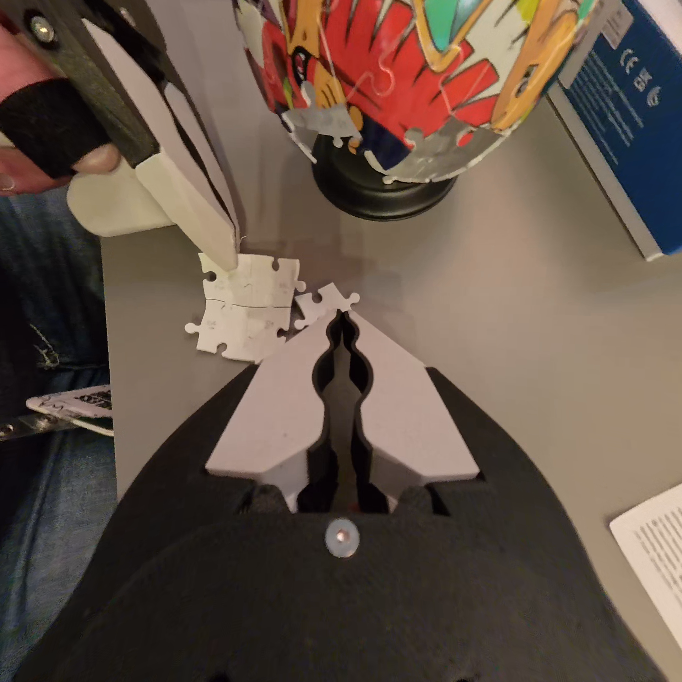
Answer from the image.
The spot at pixel x=373, y=355 — depth? (in cm) Digits only. 10.1
Which one is more distant from the lens: the spot at pixel x=34, y=64 or the spot at pixel x=394, y=469? spot at pixel x=34, y=64
Please identify which of the spot at pixel x=680, y=106 and the spot at pixel x=579, y=678 is nearest the camera. spot at pixel x=579, y=678
which one closer to camera, the spot at pixel x=173, y=4 or the spot at pixel x=92, y=516? spot at pixel x=92, y=516
